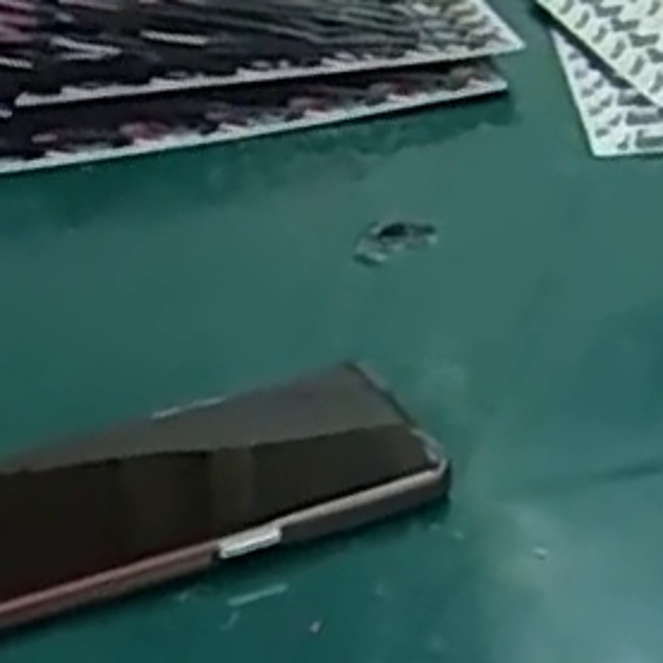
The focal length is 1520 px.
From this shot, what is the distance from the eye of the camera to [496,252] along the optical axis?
69.3cm

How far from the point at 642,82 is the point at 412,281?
0.469 feet

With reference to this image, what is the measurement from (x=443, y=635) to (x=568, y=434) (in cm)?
34.5

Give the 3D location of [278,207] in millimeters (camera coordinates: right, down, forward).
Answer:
(-24, -57, 697)

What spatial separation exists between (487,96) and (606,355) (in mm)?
135

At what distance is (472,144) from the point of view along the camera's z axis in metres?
0.701

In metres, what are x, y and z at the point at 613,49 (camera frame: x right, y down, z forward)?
(0.138, -0.138, 0.734)

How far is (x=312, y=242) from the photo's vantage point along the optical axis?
0.710 meters

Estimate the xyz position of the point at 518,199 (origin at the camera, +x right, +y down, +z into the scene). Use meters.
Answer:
(0.084, -0.059, 0.679)

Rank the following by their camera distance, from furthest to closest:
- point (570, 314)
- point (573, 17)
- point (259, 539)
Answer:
point (573, 17) → point (570, 314) → point (259, 539)

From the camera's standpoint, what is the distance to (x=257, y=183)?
27.29 inches

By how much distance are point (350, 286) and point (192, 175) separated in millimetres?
90

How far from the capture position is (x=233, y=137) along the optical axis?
0.716m

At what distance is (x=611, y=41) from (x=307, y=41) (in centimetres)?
15.1

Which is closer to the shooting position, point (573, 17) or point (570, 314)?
point (570, 314)

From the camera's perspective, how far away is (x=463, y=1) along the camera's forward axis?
79.7cm

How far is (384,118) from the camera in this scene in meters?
0.724

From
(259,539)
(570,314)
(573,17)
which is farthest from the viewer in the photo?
(573,17)

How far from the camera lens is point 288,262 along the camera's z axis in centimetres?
73.1

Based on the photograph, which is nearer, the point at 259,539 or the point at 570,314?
the point at 259,539

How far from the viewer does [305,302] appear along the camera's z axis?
0.750 meters
